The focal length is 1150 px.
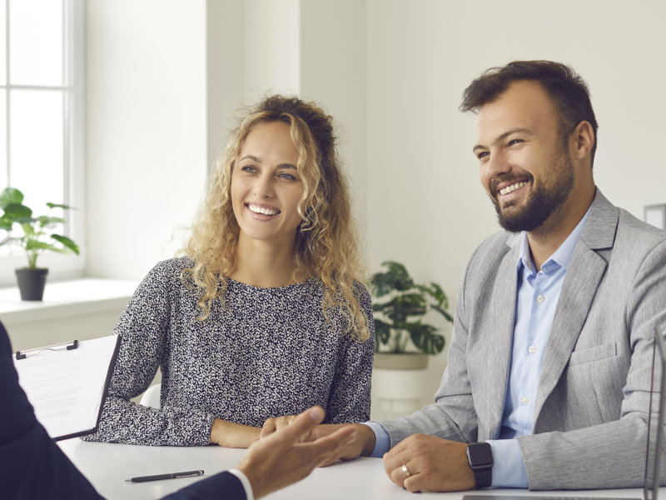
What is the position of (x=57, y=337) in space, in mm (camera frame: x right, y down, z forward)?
(-874, 278, 3580)

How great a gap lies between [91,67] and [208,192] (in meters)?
2.13

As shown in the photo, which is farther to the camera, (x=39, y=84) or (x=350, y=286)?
(x=39, y=84)

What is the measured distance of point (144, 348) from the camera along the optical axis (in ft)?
6.76

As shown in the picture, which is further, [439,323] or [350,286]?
[439,323]

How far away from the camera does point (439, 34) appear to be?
4.63 meters

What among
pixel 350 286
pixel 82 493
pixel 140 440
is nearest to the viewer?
pixel 82 493

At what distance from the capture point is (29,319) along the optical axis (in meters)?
3.42

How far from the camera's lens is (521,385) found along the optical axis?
1.86 metres

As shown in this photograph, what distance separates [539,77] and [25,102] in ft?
8.31

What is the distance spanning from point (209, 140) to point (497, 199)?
7.74 ft

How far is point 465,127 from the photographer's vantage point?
4.57 meters

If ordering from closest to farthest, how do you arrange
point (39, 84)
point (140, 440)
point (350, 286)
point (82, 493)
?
1. point (82, 493)
2. point (140, 440)
3. point (350, 286)
4. point (39, 84)

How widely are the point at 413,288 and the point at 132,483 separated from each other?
314 cm

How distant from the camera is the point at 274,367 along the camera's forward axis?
2083mm

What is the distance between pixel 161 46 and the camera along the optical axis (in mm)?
4165

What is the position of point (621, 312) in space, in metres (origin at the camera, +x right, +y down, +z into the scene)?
(0.41, 0.09, 1.70)

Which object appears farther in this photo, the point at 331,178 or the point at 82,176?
the point at 82,176

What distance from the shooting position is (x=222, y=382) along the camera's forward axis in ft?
6.74

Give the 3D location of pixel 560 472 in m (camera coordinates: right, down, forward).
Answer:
(0.29, 0.29, 1.54)

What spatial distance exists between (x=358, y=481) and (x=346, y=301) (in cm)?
60

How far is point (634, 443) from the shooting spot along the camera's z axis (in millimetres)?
1571

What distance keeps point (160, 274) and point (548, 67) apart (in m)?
0.77
